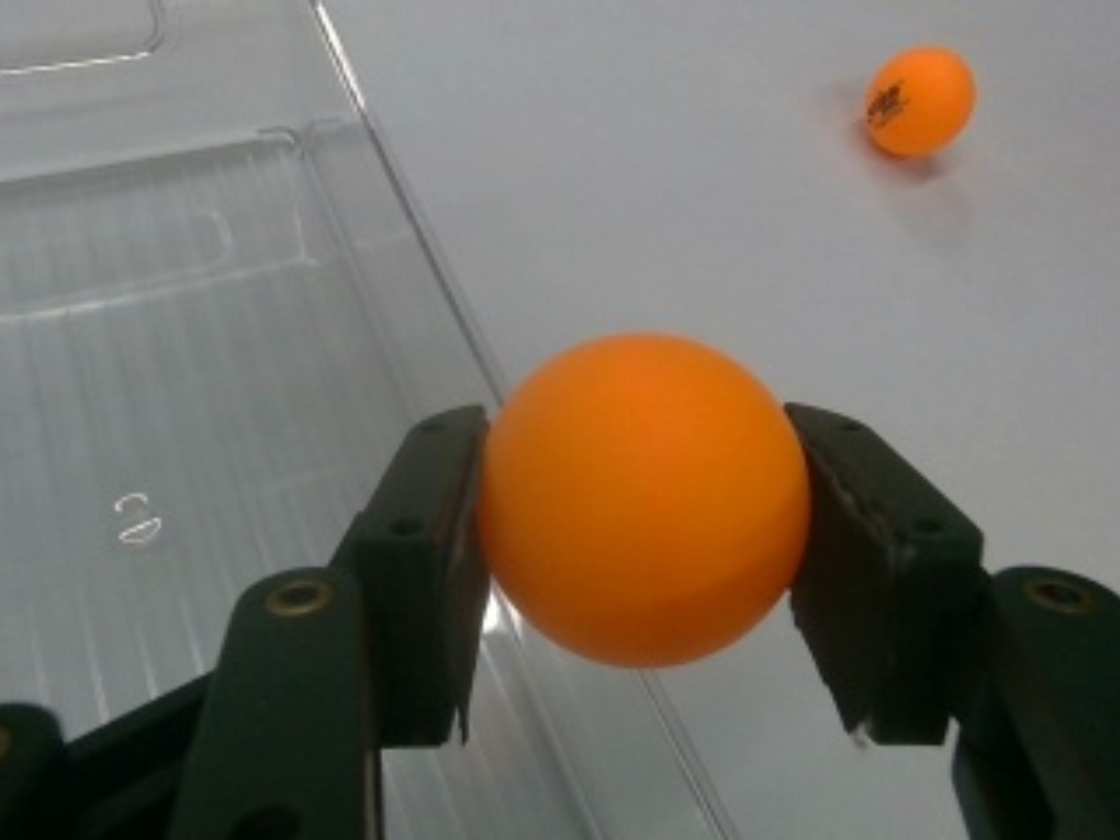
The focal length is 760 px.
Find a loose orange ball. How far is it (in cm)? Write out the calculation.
Position in the image: (918, 99)
Edges: (918, 47), (918, 159)
Size in the image = 159 - 47 = 112 px
Physical size ≈ 4.1 cm
Distance from the camera = focal length · physical size / size in the image = 760 · 4.1 / 112 = 27.8 cm
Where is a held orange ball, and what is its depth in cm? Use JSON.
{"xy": [642, 502], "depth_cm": 6.8}
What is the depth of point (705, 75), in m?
0.317
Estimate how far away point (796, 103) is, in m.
0.319
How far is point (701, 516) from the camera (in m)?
0.070
